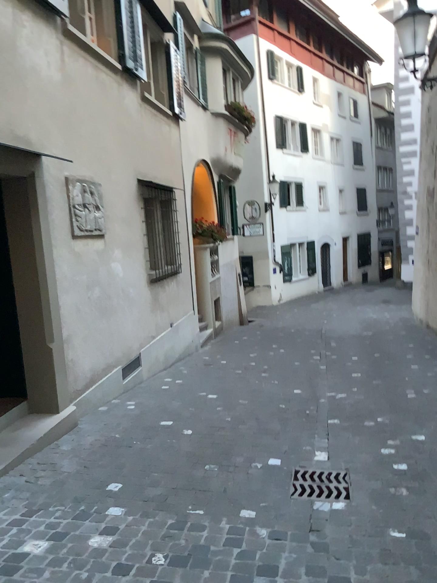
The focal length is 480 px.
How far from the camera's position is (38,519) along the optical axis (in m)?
2.70

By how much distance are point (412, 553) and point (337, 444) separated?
159cm

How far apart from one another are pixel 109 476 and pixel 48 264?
1.96m

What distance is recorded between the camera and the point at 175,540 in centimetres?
244

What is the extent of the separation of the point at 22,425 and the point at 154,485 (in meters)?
1.63

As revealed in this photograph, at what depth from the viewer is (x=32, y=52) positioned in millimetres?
4270

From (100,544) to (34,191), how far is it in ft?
9.62

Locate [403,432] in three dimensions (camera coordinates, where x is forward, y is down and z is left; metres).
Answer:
(3.95, 1.21, -1.52)

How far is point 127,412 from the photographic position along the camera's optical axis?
4.86 m

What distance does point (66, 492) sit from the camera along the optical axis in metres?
3.06

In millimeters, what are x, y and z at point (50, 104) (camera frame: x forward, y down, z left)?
(4496, -1683, 1564)

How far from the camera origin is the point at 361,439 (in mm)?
3916

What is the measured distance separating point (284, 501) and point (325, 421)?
162 cm

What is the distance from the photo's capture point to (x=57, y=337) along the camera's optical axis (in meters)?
4.41

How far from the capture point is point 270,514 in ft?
8.93

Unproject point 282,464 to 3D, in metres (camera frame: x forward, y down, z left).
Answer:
(3.49, 1.30, -0.47)

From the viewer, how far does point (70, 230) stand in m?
4.77
